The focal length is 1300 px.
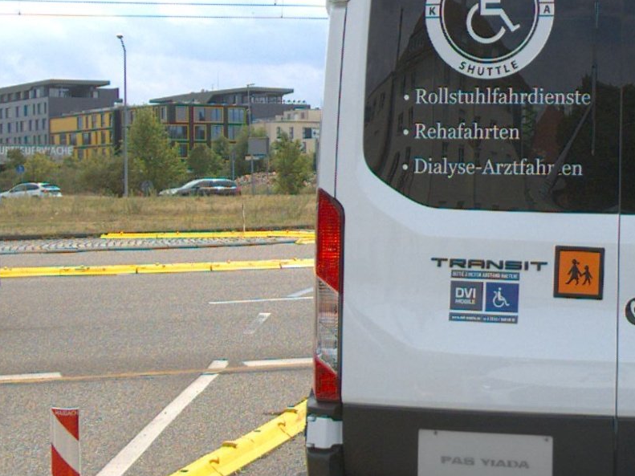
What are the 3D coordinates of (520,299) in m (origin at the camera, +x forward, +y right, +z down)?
(3.85, 0.61, 0.18)

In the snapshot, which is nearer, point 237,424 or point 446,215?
point 446,215

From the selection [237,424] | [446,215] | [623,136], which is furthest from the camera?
[237,424]

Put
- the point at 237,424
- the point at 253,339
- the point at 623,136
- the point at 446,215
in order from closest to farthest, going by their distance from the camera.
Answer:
the point at 623,136 → the point at 446,215 → the point at 237,424 → the point at 253,339

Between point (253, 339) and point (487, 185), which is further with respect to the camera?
point (253, 339)

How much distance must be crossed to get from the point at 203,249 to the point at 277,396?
14.3 m

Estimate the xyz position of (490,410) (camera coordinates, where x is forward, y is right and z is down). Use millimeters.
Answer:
(3839, 511, 490)

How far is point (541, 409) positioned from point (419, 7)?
126 cm

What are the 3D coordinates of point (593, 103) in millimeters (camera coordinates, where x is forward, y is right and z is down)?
(3759, 813, -380)

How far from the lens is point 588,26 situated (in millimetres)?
3856

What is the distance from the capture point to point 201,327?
12527mm

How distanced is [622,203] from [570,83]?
38 cm

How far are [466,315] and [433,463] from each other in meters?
0.42

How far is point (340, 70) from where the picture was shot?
4.00m

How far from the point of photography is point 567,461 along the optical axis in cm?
388

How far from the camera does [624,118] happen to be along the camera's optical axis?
374 cm

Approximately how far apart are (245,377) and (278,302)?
16.5ft

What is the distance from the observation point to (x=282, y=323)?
12910 mm

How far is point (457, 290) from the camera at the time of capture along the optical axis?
3905 millimetres

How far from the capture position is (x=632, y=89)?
3691 mm

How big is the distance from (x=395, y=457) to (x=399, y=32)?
4.11 ft

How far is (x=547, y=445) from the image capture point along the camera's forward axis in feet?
12.2

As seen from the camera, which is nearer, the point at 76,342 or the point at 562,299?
the point at 562,299
